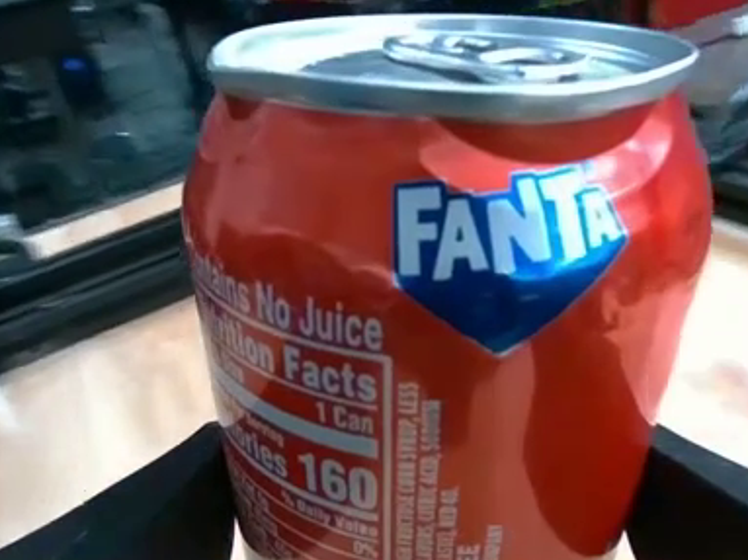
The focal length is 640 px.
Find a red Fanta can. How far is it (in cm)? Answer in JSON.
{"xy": [448, 188], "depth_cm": 5.8}
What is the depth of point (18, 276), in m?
0.30
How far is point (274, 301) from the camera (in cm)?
6.5
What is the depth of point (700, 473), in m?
0.08
